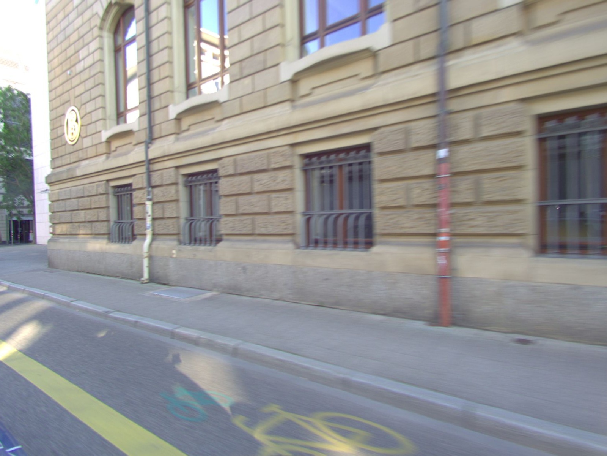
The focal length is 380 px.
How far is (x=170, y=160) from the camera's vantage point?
8795mm

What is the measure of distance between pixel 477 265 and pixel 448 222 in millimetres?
614

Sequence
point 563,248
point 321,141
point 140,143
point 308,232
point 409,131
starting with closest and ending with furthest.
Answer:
point 563,248, point 409,131, point 321,141, point 308,232, point 140,143

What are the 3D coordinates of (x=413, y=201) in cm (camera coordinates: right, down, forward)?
(153, -36, 539)

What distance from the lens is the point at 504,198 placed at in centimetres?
473

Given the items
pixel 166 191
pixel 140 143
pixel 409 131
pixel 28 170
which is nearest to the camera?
pixel 409 131

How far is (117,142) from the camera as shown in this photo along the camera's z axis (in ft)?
34.9

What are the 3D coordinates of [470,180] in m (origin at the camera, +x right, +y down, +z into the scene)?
(2.10, -0.59, 4.91)

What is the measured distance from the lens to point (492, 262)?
15.4ft

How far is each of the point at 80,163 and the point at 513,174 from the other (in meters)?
12.2

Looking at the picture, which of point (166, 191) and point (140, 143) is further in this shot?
point (140, 143)

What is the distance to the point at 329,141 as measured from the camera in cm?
625

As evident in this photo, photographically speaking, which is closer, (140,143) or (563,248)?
(563,248)

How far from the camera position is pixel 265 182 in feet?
23.0

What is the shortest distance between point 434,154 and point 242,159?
3.64 meters

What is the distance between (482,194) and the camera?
15.9ft

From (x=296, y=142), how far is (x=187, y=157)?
2982 mm

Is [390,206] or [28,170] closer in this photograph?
[390,206]

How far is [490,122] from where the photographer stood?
15.6ft

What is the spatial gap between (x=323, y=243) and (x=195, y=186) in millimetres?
3995

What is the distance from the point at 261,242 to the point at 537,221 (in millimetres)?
4318

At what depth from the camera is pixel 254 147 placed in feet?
23.5

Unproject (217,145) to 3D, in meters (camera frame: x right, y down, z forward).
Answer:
(-1.80, -1.66, 7.75)
